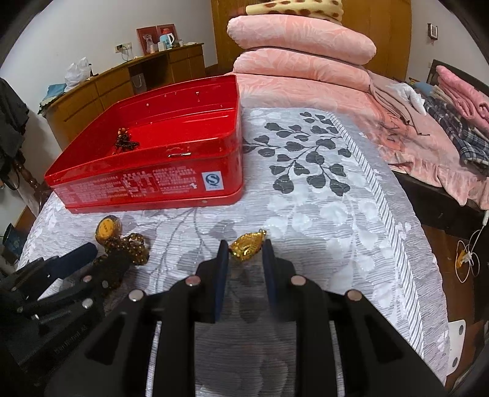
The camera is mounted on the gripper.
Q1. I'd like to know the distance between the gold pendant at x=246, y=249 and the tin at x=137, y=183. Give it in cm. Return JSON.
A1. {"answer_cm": 10.6}

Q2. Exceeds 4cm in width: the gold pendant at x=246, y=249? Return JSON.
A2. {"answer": false}

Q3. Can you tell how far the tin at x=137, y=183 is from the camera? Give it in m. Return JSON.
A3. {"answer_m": 0.143}

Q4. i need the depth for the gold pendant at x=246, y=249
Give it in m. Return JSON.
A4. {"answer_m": 0.124}

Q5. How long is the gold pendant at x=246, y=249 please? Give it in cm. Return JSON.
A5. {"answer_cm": 2.9}

